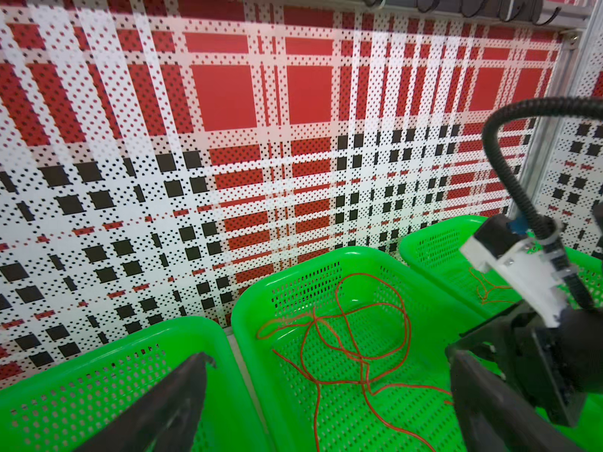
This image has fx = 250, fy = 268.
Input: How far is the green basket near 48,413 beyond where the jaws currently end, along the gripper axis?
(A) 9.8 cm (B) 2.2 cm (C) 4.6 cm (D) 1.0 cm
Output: A
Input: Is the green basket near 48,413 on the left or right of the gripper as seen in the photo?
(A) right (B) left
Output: B
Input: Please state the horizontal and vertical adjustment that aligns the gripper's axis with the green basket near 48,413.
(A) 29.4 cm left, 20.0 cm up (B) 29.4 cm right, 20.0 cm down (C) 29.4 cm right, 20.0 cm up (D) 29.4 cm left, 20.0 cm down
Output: D
